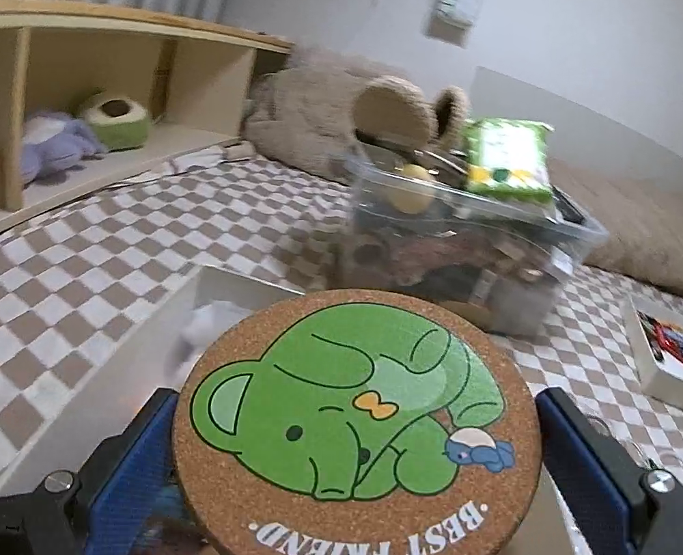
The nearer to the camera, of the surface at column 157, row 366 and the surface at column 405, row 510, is the surface at column 405, row 510.
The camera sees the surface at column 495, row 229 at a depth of twenty inches.
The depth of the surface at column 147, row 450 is three inches.
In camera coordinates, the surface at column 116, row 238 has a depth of twenty inches.
